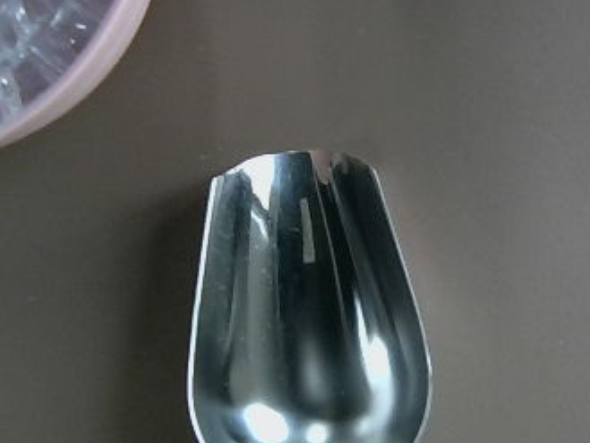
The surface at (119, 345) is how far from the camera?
About 15 in

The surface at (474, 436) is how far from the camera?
About 14 in

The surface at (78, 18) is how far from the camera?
About 13 in

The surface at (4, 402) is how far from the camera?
About 15 in

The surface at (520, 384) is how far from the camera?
About 14 in

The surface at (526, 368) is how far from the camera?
About 14 in

